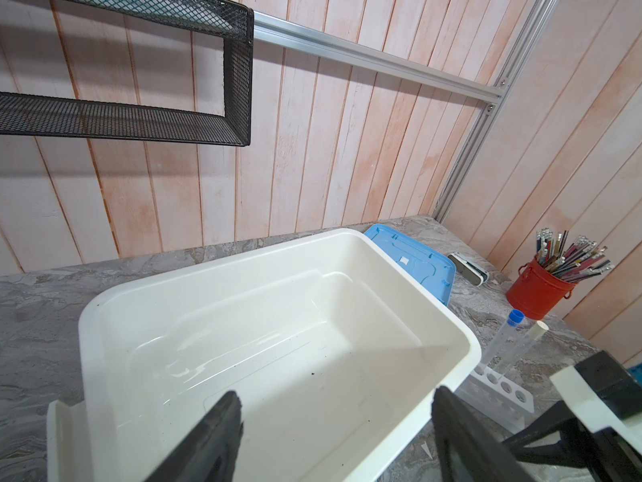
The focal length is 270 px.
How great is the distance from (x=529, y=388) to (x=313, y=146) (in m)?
0.604

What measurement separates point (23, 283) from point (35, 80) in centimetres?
27.8

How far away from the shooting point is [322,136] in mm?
586

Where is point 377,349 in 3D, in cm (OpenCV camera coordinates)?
(8.8, 15.6, 40.6)

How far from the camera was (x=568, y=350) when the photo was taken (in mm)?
555

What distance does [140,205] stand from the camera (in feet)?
1.576

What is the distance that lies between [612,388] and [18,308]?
66.9cm

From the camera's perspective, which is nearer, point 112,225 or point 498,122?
point 112,225

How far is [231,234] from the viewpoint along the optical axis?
596 mm

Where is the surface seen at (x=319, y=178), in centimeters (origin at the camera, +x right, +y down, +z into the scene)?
(-0.1, -13.6, 63.7)

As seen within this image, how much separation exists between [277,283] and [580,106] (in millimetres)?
806

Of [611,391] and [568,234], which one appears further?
[568,234]

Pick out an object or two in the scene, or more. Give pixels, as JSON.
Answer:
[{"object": "white-capped clear tube", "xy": [522, 351]}]

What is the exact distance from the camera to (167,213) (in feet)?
1.669

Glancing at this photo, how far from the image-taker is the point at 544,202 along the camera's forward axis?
2.292ft

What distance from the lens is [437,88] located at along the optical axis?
66.7 cm

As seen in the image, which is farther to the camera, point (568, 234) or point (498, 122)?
point (498, 122)

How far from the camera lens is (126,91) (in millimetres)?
397
